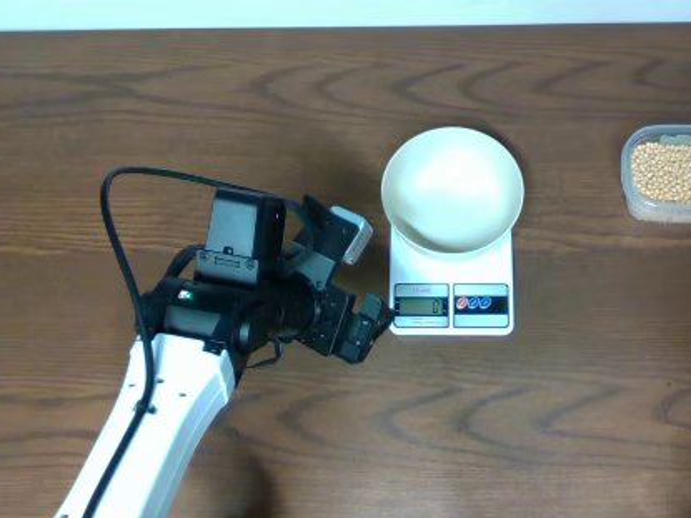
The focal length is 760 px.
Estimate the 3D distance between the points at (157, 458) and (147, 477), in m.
0.01
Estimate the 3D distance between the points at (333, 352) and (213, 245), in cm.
16.3
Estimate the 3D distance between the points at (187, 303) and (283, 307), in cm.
11.9
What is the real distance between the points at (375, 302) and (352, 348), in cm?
4.9
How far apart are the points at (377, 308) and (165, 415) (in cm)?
25.7
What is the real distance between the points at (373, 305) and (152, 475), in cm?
28.8
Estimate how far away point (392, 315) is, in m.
0.76
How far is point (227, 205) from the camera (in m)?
0.58
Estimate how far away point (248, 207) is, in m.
0.58
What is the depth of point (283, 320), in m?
0.65
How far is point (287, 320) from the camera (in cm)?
65.4
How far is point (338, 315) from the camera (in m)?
0.69
